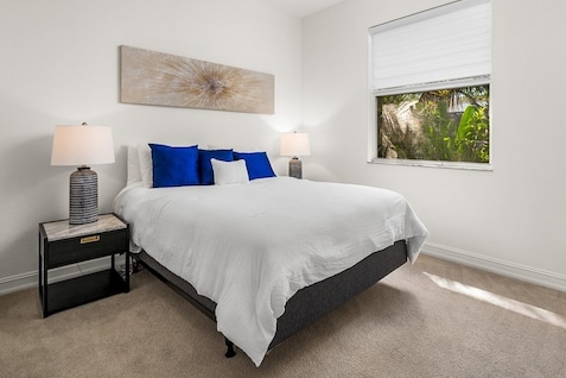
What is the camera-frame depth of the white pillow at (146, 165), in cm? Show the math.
Opposite edges: (143, 144), (147, 187)
Actual size across the view ≈ 38.3 cm
Size in the image = sqrt((147 - 143)^2 + (187 - 144)^2) = 43 px
Focal length ≈ 330 px
Distance = focal length * actual size / size in the image = 330 * 38.3 / 43 = 293.9 cm
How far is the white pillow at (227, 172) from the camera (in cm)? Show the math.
Opposite edges: (212, 172), (247, 172)
Actual size across the view ≈ 32.4 cm
Size in the image = 247 - 212 = 35 px
Distance = focal length * actual size / size in the image = 330 * 32.4 / 35 = 305.5 cm
